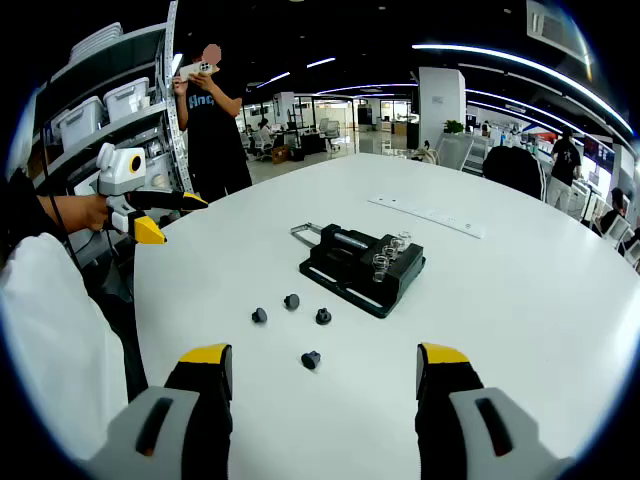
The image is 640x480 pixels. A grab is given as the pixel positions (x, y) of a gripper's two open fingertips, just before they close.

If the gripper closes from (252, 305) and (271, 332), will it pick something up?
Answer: Yes

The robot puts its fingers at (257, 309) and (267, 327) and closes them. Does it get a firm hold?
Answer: Yes

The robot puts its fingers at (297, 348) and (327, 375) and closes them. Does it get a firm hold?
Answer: Yes

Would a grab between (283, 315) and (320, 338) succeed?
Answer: No

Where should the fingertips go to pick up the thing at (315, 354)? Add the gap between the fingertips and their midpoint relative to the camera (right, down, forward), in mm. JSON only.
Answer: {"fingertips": [[293, 365], [330, 355]], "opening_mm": 40, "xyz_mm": [-12, 118, 195]}

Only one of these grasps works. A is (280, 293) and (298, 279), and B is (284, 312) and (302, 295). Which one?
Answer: B

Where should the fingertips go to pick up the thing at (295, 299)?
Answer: [[275, 306], [309, 299]]

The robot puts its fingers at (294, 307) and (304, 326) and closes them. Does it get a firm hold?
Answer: No

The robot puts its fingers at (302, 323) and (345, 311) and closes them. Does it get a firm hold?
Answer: Yes

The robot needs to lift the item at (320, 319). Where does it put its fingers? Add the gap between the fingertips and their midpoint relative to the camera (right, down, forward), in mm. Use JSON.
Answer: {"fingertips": [[320, 307], [328, 329]], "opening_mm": 35, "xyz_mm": [1, 85, 241]}

